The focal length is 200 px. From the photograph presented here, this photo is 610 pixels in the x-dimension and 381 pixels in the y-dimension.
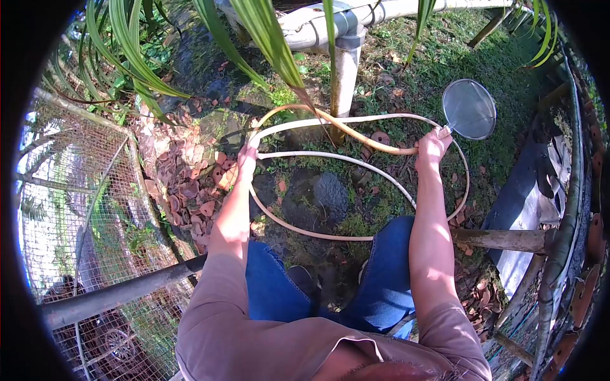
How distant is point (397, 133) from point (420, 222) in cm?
57.4

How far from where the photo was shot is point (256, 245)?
48.9 centimetres

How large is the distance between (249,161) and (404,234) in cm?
46.7

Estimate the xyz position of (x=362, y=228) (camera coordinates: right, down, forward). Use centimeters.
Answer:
(18.3, 13.0, 75.2)

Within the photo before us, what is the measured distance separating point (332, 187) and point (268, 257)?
0.390m

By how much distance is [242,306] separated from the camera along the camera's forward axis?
0.797 ft

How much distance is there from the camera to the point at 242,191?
1.647 ft

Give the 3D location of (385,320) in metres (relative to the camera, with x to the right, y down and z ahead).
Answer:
(0.166, 0.301, 0.377)

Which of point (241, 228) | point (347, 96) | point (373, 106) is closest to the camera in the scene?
point (241, 228)

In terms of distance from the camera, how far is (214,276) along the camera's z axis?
0.253m

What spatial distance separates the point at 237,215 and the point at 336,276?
0.482 metres

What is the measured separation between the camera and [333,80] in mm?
397

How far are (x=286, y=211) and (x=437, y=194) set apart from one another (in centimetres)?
55.9

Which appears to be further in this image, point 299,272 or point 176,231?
point 176,231

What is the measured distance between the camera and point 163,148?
2.615 feet

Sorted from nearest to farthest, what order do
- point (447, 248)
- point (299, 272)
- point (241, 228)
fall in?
point (447, 248) < point (241, 228) < point (299, 272)

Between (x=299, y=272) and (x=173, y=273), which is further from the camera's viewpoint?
(x=299, y=272)

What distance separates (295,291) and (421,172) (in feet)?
1.373

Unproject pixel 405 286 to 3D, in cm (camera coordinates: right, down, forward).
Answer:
(19.5, 20.1, 36.4)

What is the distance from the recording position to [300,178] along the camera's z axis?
2.516 ft

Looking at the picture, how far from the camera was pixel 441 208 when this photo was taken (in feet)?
1.112

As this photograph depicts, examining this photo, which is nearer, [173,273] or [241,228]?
[241,228]

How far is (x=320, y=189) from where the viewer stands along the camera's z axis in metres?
0.757
